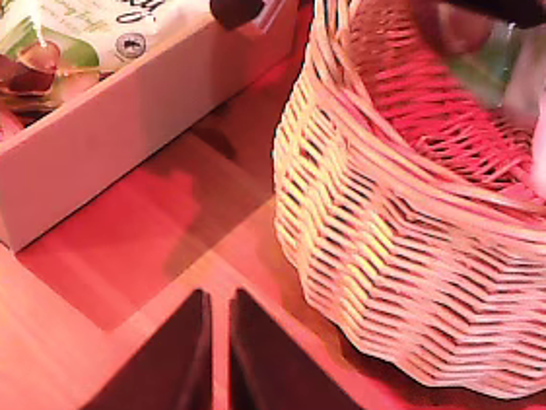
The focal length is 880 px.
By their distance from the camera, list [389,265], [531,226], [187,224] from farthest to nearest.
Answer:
[187,224] > [389,265] > [531,226]

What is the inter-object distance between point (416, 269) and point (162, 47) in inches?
6.34

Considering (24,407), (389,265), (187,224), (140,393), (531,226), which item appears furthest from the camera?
(187,224)

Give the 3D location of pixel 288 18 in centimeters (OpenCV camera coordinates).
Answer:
(0.9, -10.1, 47.4)

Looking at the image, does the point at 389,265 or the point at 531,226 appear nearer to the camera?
the point at 531,226

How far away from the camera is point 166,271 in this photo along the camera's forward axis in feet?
1.33

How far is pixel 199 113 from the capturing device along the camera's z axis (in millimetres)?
456

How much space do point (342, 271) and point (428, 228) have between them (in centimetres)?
5.3

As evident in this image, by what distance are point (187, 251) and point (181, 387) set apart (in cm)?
31.4

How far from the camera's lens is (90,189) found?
413mm

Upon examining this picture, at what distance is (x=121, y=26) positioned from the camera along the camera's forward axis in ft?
1.38

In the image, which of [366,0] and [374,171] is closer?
[374,171]

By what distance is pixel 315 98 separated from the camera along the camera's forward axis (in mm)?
322

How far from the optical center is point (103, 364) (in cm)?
37.5

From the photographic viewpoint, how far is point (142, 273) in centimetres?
40.4

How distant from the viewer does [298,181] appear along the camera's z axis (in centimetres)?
34.6

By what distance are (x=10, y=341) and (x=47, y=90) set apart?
118 millimetres

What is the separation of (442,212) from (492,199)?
16mm

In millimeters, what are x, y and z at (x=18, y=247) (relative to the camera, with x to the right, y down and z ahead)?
(-117, 20, 401)

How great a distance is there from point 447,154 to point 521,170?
36 millimetres

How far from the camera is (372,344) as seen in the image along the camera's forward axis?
358mm

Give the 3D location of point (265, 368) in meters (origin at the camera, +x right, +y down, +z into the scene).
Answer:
(-0.001, 0.019, 0.106)

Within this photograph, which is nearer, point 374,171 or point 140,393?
point 140,393
